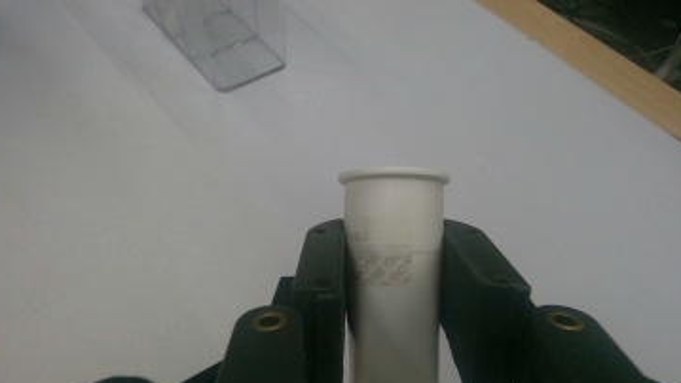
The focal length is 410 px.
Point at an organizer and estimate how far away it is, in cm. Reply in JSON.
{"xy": [220, 36], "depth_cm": 26.5}
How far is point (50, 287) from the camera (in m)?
0.21
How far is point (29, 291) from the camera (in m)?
0.20
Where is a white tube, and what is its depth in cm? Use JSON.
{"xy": [393, 285], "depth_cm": 8.1}
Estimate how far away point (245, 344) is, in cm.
6.1
